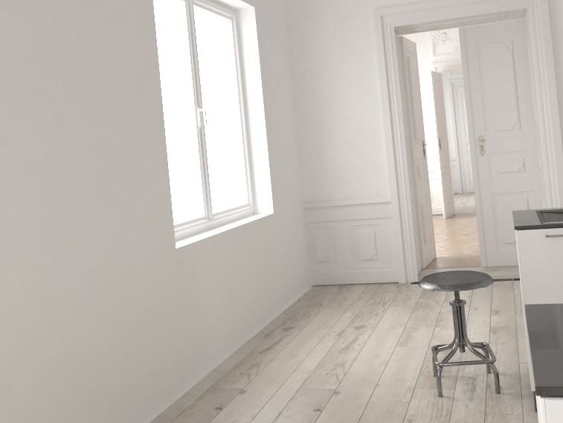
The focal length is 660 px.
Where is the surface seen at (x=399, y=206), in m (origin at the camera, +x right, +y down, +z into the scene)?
(1.11, -0.05, 6.17)

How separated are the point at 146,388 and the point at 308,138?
3351 millimetres

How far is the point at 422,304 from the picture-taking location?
540 cm

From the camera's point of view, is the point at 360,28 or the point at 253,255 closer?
the point at 253,255

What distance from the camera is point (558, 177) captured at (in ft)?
18.6

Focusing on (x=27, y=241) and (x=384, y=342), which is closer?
(x=27, y=241)

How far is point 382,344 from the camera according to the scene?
4.47 meters

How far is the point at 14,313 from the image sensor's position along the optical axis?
9.04 ft

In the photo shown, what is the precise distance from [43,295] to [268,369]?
68.5 inches

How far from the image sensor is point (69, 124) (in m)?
3.11

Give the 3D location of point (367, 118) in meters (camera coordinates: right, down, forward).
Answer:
(0.82, -0.89, 6.19)

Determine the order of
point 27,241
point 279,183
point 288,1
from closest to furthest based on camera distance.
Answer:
point 27,241
point 279,183
point 288,1

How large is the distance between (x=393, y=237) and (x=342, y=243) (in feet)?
1.67

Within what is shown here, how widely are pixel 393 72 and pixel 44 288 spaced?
408 centimetres

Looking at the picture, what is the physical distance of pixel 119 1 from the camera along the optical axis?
354 cm

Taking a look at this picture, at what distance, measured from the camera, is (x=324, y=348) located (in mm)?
4521

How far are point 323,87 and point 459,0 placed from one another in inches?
59.5

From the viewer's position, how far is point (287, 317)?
5454 millimetres

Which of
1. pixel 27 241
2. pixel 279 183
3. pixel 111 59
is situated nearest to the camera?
pixel 27 241

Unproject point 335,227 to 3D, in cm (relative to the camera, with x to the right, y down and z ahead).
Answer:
(53, 15, 642)

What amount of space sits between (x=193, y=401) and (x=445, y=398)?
1.39m

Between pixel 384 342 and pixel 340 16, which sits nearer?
pixel 384 342

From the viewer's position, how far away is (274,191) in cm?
570
